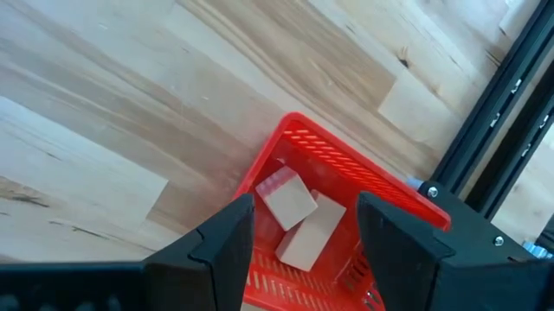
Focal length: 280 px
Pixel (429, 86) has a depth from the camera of 248 millimetres.
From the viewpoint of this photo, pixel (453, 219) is 251 millimetres away.
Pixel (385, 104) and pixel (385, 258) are 183 millimetres apart.
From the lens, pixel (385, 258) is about 81 millimetres away.
